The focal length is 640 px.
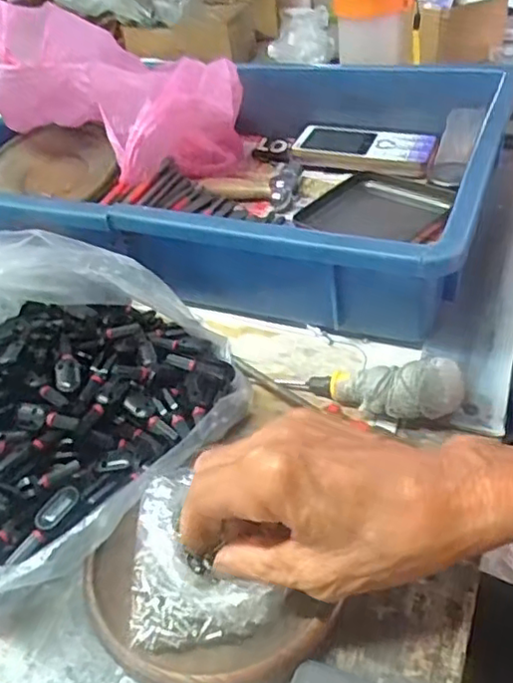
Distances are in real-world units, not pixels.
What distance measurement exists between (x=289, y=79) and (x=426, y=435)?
384 millimetres

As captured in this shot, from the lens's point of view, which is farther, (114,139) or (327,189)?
(327,189)

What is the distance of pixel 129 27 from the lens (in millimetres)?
778

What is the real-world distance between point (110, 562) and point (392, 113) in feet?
1.461

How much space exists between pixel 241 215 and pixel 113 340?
0.184 m

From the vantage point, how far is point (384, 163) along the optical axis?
1.749 feet

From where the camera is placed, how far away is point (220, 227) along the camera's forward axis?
1.219ft

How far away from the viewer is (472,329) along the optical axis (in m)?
0.383

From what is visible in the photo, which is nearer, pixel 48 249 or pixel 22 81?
pixel 48 249

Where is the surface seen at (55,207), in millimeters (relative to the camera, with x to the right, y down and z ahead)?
(-132, -88, 419)

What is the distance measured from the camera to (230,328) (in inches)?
16.89

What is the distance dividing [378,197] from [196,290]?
18.2cm

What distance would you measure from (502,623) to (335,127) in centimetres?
44.0

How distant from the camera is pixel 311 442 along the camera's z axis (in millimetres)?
237

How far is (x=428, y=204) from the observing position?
0.488 m

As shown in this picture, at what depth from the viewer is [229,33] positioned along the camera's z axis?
2.556 feet

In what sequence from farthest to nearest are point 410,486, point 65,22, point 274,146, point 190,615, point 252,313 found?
point 274,146 → point 65,22 → point 252,313 → point 190,615 → point 410,486

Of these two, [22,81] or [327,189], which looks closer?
[22,81]

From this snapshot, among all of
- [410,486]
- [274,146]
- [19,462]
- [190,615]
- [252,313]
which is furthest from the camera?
[274,146]

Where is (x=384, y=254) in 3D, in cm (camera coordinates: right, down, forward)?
(6.8, -4.6, 33.3)

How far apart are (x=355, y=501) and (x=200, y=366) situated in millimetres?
163

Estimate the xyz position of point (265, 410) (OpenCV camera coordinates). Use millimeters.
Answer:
(5, 40, 366)

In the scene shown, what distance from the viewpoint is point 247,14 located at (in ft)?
2.799
